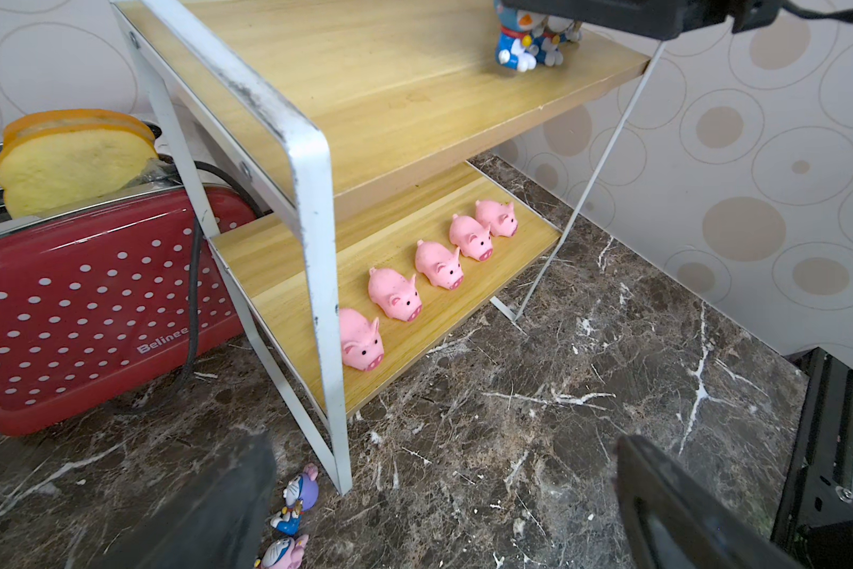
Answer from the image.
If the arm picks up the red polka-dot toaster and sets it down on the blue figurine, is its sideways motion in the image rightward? yes
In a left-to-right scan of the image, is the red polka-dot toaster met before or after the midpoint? before
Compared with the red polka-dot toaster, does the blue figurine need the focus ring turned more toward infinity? no
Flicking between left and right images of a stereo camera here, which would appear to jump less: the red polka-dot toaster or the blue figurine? the red polka-dot toaster
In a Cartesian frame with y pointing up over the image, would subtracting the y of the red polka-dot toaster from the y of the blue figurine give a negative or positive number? positive
